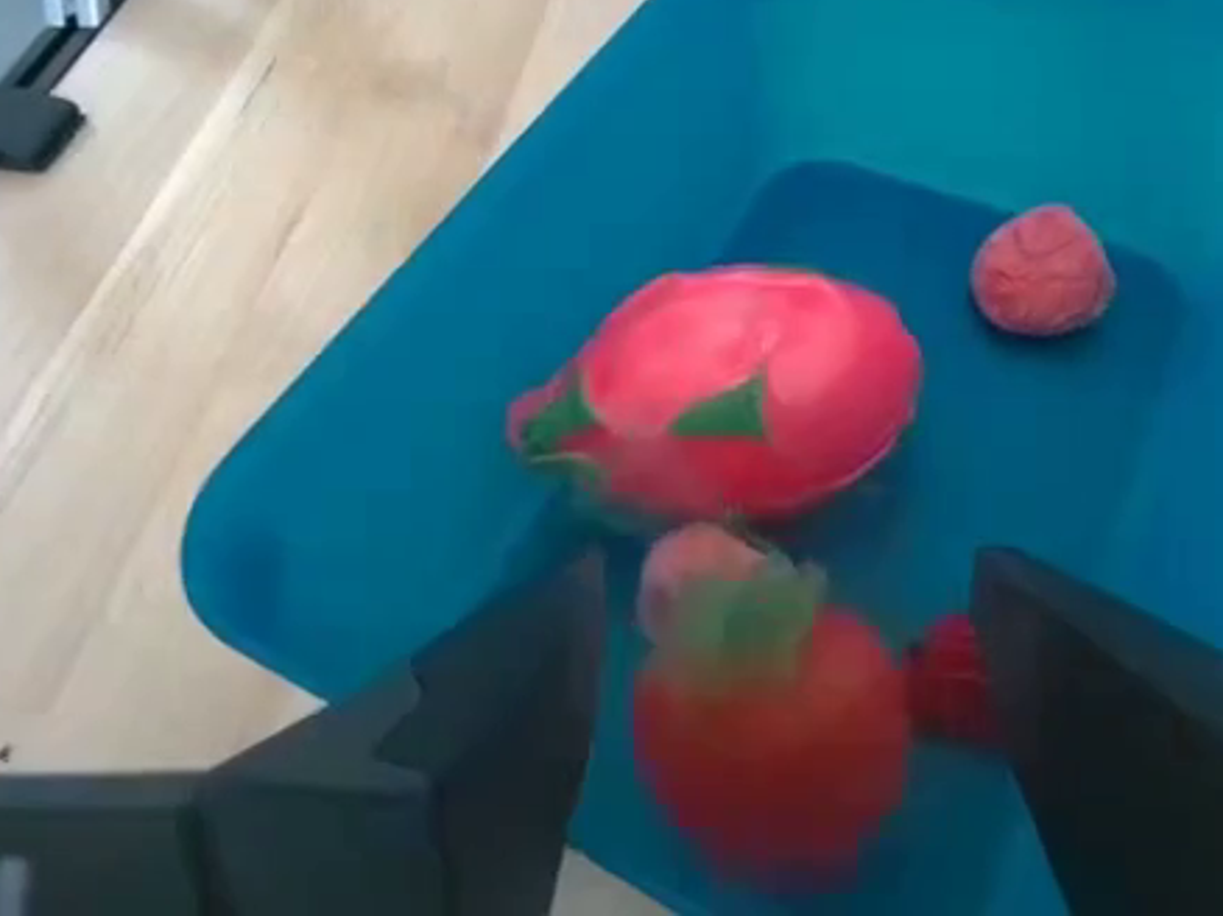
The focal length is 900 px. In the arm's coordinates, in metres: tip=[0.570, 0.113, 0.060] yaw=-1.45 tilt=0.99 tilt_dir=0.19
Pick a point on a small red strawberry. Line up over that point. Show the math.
Small red strawberry: at (942, 668)
Spot straight below the gripper: (804, 631)
Error right in the picture ~ 0.023 m
Error up in the picture ~ 0.006 m (measured parallel to the ground, though from here the point appears below the landing spot)
Picture right, in the arm's axes = (cos(yaw), sin(yaw)) = (cos(-1.45), sin(-1.45)) = (0.121, -0.993)
Picture up, in the arm's axes = (-sin(yaw), cos(yaw)) = (0.993, 0.121)
Move = error right * picture right + error up * picture up = 0.023 * (0.121, -0.993) + 0.006 * (0.993, 0.121) = (0.009, -0.022) m
Target = tip + move = (0.570, 0.113) + (0.009, -0.022) = (0.579, 0.091) m
Distance to move = sqrt(0.009**2 + (-0.022)**2) = 0.024 m
Already lined up (within 0.02 m)? 0.024 >= 0.02, so no
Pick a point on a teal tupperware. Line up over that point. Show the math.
Teal tupperware: at (886, 76)
Spot straight below the gripper: (804, 631)
Error right in the picture ~ 0.027 m
Error up in the picture ~ 0.146 m
Picture right, in the arm's axes = (cos(yaw), sin(yaw)) = (cos(-1.45), sin(-1.45)) = (0.121, -0.993)
Picture up, in the arm's axes = (-sin(yaw), cos(yaw)) = (0.993, 0.121)
Move = error right * picture right + error up * picture up = 0.027 * (0.121, -0.993) + 0.146 * (0.993, 0.121) = (0.148, -0.009) m
Target = tip + move = (0.570, 0.113) + (0.148, -0.009) = (0.718, 0.104) m
Distance to move = sqrt(0.148**2 + (-0.009)**2) = 0.148 m
Already lined up (within 0.02 m)? 0.148 >= 0.02, so no
